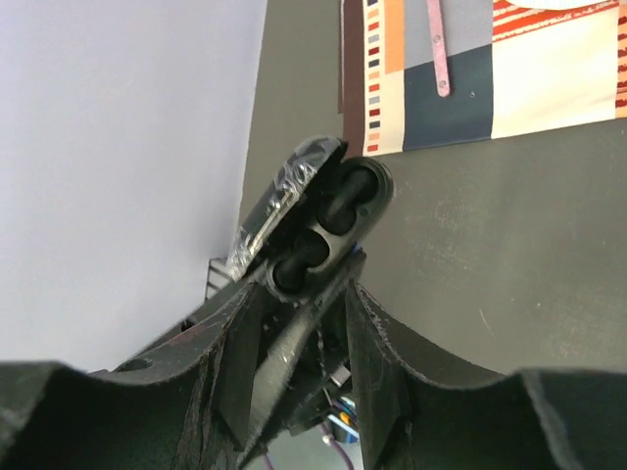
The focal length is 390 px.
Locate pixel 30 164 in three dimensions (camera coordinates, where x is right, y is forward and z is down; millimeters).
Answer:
(-330, 443, -86)

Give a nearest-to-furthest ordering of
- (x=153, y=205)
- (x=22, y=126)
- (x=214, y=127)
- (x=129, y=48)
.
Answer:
(x=22, y=126) < (x=129, y=48) < (x=153, y=205) < (x=214, y=127)

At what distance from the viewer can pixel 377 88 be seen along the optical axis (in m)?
0.437

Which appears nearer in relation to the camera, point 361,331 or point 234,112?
point 361,331

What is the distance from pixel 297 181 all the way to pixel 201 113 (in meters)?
0.505

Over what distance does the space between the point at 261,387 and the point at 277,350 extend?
0.019m

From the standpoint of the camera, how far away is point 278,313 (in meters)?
0.172

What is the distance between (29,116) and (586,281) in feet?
1.925

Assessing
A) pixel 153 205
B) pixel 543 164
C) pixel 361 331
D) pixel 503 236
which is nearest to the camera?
pixel 361 331

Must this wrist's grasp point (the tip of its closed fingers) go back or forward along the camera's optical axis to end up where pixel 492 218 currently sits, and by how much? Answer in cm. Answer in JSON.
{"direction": "forward", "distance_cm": 21.3}

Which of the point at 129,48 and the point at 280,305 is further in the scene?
the point at 129,48

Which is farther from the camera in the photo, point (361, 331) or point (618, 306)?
point (618, 306)

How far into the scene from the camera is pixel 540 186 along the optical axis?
1.095 ft

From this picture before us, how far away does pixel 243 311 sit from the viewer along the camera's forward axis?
0.357 feet

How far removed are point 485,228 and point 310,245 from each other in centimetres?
27.3

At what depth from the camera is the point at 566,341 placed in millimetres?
324

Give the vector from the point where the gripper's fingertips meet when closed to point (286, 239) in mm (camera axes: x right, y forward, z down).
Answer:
(-7, 4, -20)

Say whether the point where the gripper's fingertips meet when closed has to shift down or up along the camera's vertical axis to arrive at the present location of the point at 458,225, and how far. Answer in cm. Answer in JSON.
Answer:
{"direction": "up", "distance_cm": 3.3}

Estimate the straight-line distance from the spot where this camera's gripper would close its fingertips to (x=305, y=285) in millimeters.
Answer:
7

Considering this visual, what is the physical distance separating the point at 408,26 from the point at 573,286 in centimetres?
30.6

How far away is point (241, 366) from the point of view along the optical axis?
0.327 feet

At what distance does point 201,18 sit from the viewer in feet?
1.777

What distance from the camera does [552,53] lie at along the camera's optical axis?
0.321 metres

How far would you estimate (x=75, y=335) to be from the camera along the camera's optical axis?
1.751 ft

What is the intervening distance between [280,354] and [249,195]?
452 mm

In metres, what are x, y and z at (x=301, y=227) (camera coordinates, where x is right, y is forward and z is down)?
(-0.005, 0.151, -0.004)

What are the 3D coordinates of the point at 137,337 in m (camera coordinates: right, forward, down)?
(-0.278, 0.605, 0.157)
